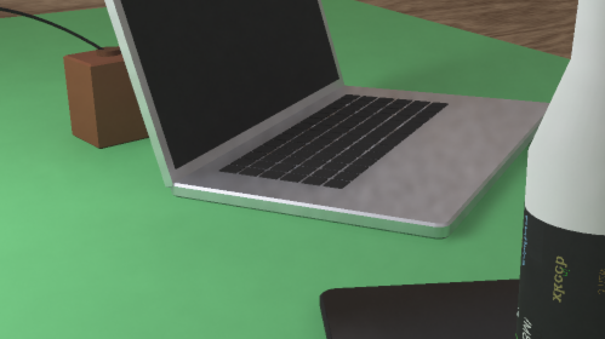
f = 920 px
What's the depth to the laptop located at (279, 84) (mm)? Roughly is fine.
904mm
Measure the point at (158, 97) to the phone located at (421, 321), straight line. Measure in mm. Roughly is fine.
317mm
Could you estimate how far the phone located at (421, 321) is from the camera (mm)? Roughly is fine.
521mm
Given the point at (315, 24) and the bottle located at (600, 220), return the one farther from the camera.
the point at (315, 24)
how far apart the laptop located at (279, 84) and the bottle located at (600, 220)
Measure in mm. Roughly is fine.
567mm
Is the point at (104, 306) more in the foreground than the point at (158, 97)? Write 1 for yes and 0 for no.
1
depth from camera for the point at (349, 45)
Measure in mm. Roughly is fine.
1286mm
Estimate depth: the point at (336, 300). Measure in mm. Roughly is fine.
547mm
